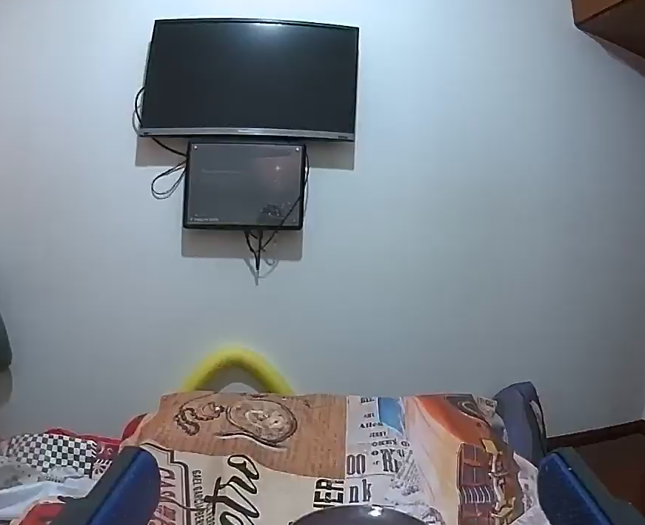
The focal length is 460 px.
Prompt: Estimate the camera's range to the surface at (69, 55). [cm] A rough figure will do.
Response: Roughly 138 cm

Prompt: which is deeper the black TV seen at (249, 81) or the surface at (563, 70)
Response: The surface at (563, 70)

Prompt: In terms of depth, which comes first from the camera: the surface at (204, 78) or the printed newspaper-style cloth seen at (216, 510)?
Response: The printed newspaper-style cloth seen at (216, 510)

Prompt: What's the z-distance of the smaller screen seen at (246, 185) from the camera? [cm] A rough figure will do.
Response: Roughly 144 cm

Prompt: Along the viewing direction, how far away is the surface at (199, 274)? [cm] A rough figure will do.
Response: Roughly 151 cm

Prompt: Straight-line distance, the smaller screen seen at (246, 185) to the printed newspaper-style cloth seen at (216, 510)? [cm] A rough figure will do.
Response: Roughly 109 cm

